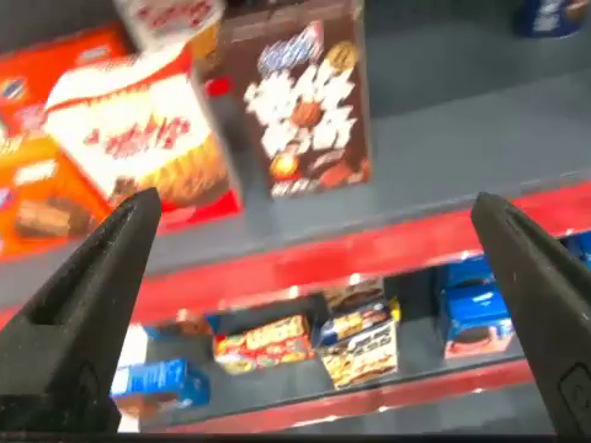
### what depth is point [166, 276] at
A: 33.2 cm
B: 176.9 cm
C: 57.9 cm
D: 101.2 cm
A: 33.2 cm

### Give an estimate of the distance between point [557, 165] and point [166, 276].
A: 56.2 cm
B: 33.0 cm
B: 33.0 cm

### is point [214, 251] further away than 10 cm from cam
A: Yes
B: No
A: Yes

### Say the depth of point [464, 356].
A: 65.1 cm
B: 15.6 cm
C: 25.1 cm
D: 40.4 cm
A: 65.1 cm

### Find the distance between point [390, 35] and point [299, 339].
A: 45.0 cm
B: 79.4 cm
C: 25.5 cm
A: 45.0 cm

